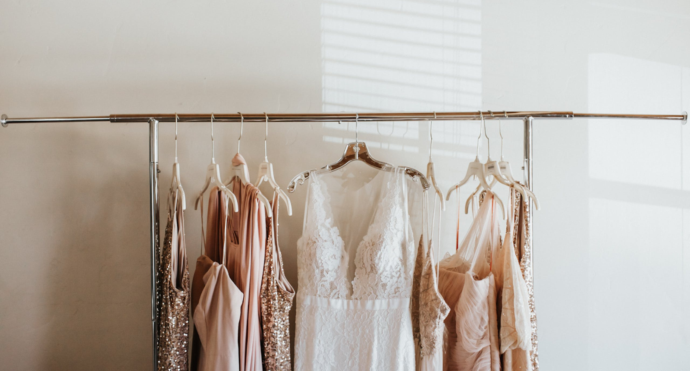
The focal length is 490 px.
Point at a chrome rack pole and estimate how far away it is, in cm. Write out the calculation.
Position in the image: (155, 226)
Endpoints: (152, 118), (155, 369)
Size in pixels = sqrt((155 - 152)^2 + (369 - 118)^2) = 251 px
Actual size ≈ 76.1 cm
Distance from the camera = focal length * actual size / size in pixels = 490 * 76.1 / 251 = 148.6 cm
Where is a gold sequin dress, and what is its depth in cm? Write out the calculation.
Position in the image: (526, 265)
Endpoints: (514, 189), (537, 369)
Size in pixels = sqrt((537 - 514)^2 + (369 - 189)^2) = 181 px
Actual size ≈ 54.9 cm
Distance from the camera = focal length * actual size / size in pixels = 490 * 54.9 / 181 = 148.6 cm
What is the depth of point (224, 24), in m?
1.80
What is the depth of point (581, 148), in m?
1.90
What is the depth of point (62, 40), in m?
1.77
